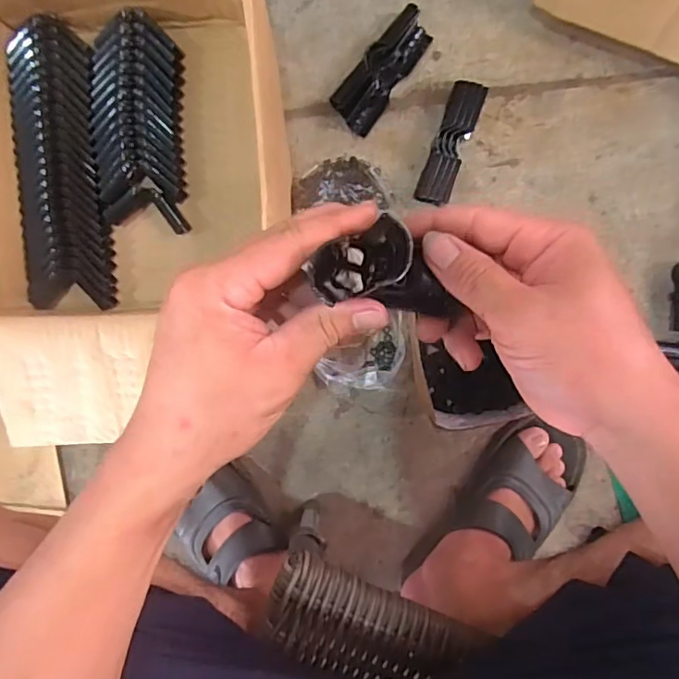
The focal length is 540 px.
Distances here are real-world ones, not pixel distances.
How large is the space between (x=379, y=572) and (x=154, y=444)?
49.5cm

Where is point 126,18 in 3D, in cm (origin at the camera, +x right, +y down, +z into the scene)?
(-23.3, -35.1, 59.3)

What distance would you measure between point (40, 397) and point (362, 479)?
360 millimetres

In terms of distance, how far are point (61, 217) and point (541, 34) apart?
1.917 ft

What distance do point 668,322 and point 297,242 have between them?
550 millimetres

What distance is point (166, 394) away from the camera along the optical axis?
248 millimetres

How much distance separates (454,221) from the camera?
0.284 m

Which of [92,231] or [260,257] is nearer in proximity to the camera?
[260,257]

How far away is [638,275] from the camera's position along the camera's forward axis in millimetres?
630

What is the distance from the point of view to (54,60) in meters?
0.596

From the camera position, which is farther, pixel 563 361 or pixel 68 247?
pixel 68 247

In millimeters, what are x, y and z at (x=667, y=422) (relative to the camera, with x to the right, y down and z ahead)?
(141, 36, 232)

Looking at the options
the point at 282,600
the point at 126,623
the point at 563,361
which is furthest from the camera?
the point at 282,600

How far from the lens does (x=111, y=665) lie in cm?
27.0

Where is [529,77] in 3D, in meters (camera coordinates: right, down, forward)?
(0.218, -0.301, 0.622)

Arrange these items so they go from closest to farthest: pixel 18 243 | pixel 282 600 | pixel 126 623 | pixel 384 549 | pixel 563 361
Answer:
1. pixel 563 361
2. pixel 126 623
3. pixel 282 600
4. pixel 18 243
5. pixel 384 549

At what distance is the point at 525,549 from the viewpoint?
0.597m

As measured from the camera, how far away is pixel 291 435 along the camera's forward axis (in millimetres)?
650

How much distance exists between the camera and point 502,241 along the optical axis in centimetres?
27.3

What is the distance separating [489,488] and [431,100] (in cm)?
44.4

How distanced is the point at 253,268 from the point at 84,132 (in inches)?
18.47

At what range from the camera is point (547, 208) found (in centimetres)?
63.9
